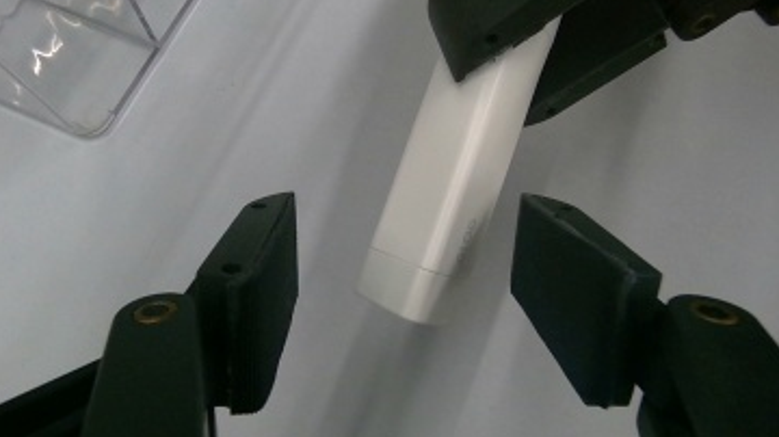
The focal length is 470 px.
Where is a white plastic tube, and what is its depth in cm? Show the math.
Pixel: (451, 174)
Edges: (400, 314), (491, 61)
Size in pixels = √((491 - 400)² + (314 - 61)²) = 269 px
Physical size ≈ 5.8 cm
Depth = focal length × physical size / size in pixels = 470 × 5.8 / 269 = 10.1 cm
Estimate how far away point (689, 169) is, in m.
0.182
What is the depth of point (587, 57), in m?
0.112
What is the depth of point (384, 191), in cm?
16.8
